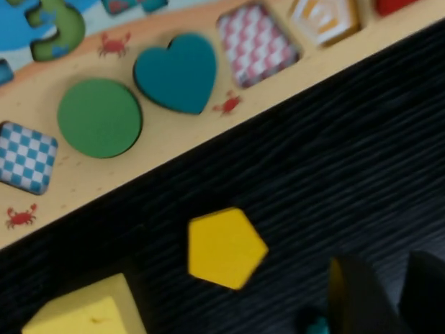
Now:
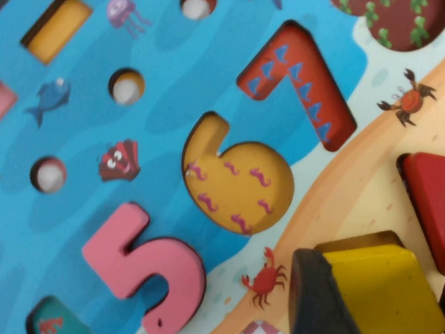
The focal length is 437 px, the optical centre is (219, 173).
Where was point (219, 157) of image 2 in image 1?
out of view
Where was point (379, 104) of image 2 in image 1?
out of view
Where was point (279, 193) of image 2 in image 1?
out of view
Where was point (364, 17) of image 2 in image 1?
out of view
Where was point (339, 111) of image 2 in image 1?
out of view
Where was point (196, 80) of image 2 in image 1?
out of view
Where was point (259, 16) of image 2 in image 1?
out of view
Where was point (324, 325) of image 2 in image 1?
on the gripper
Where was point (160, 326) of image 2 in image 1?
out of view
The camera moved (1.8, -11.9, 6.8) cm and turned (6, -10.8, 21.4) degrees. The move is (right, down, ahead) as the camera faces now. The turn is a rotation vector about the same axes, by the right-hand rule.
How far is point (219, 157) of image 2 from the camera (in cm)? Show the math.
Match in image 1: out of view, so can't triangulate
Depth ≈ 13.7 cm
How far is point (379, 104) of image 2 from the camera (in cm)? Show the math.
Match in image 1: out of view, so can't triangulate
Depth ≈ 13.1 cm
